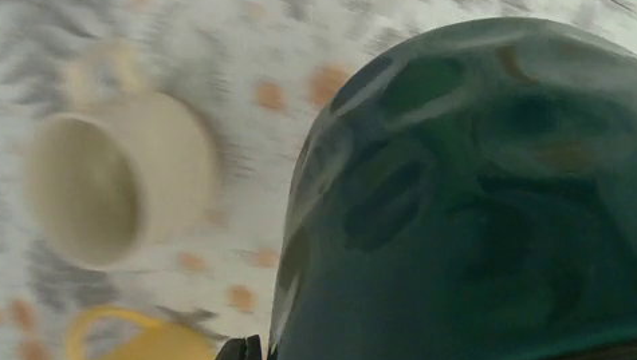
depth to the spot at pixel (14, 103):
40.2cm.
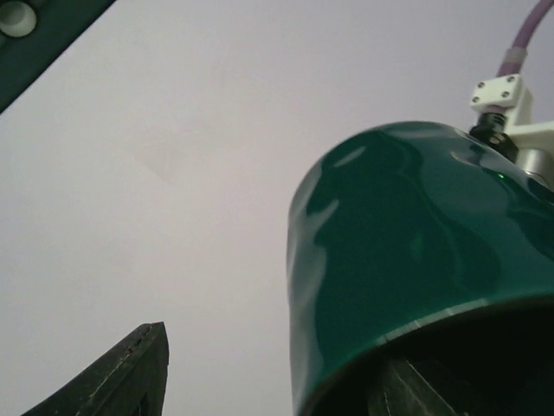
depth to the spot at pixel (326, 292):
8.7cm.
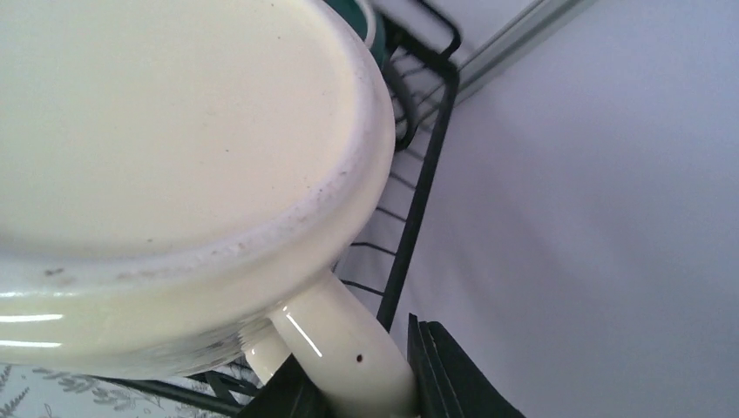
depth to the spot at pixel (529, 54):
37.9cm.
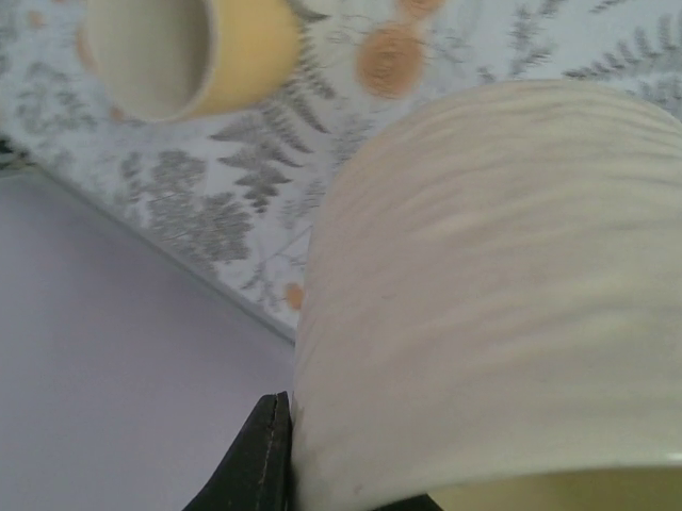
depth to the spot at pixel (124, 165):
37.1cm.
